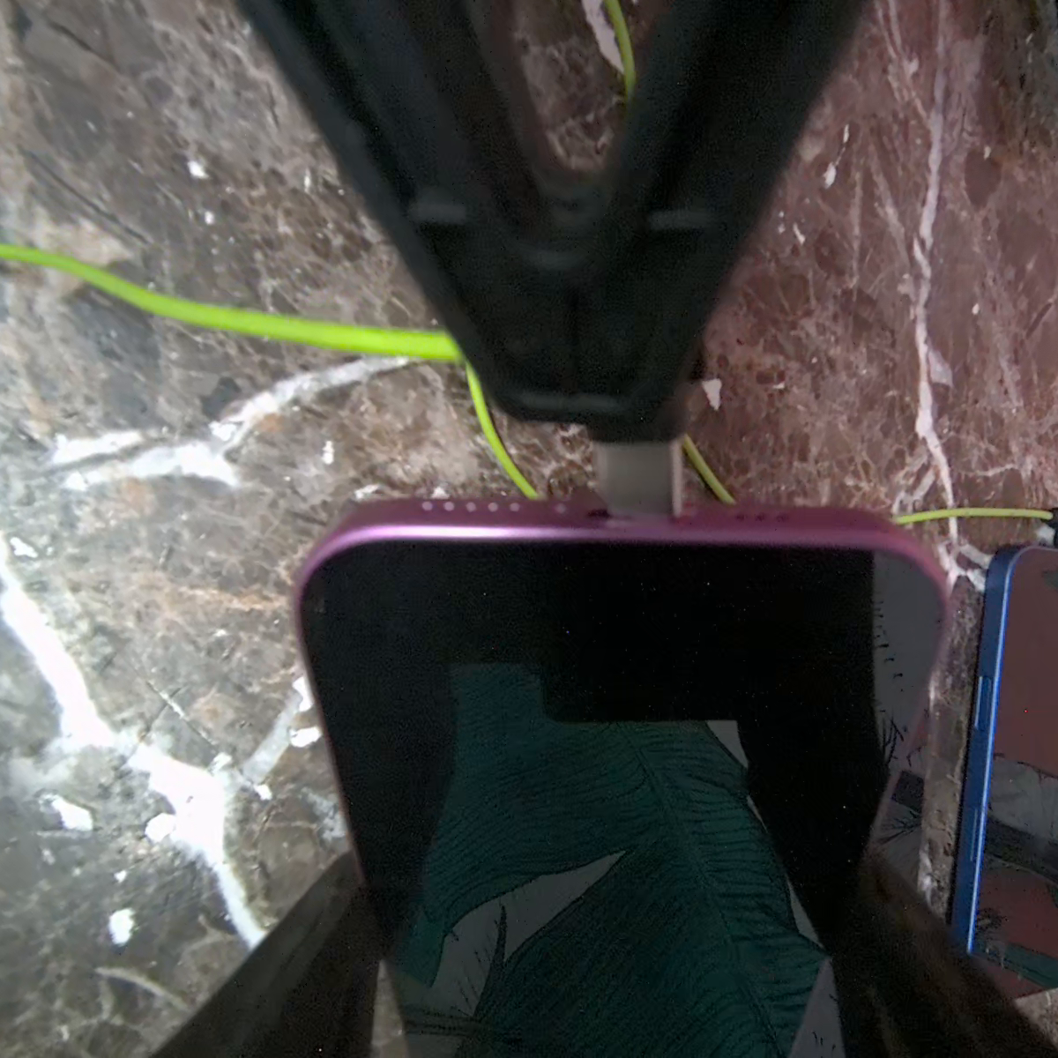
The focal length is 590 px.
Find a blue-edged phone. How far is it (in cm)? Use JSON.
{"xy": [1056, 597], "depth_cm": 20.5}
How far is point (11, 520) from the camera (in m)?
0.111
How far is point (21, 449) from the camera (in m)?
0.111
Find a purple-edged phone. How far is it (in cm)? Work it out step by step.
Pixel: (615, 703)
Edges: (339, 778), (887, 778)
Size in the image = 887 − 339 = 548 px
True size ≈ 6.7 cm
Distance = focal length × true size ÷ size in the image = 590 × 6.7 ÷ 548 = 7.2 cm
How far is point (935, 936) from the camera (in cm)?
7.6
